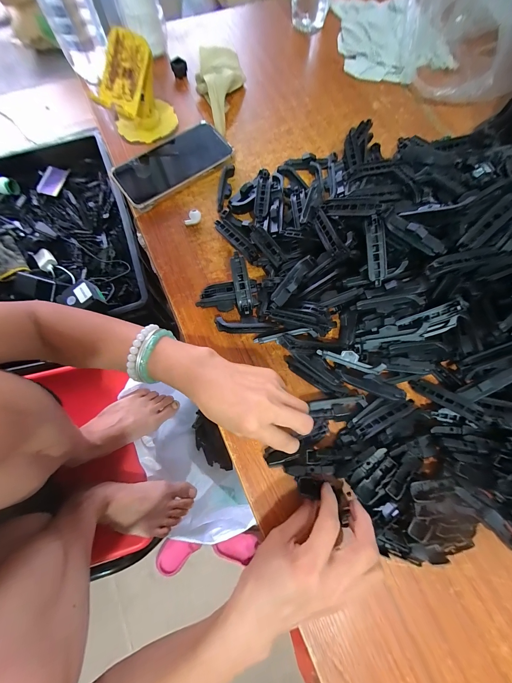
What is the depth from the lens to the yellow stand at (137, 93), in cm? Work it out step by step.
Edges: (111, 28), (156, 141)
True size parallel to the image plane ~ 17.0 cm
Apparent size = sqrt((156 - 111)**2 + (141 - 28)**2) = 122 px
Focal length ~ 260 px
Distance = focal length * true size / apparent size = 260 * 17.0 / 122 = 36.2 cm
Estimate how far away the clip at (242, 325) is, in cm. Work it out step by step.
Edges: (216, 326), (277, 326)
True size parallel to the image plane ~ 7.5 cm
Apparent size = 277 - 216 = 61 px
Distance = focal length * true size / apparent size = 260 * 7.5 / 61 = 32.0 cm
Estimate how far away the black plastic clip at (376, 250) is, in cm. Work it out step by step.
Edges: (374, 214), (379, 285)
True size parallel to the image plane ~ 7.9 cm
Apparent size = sqrt((379 - 374)**2 + (285 - 214)**2) = 71 px
Distance = focal length * true size / apparent size = 260 * 7.9 / 71 = 28.9 cm
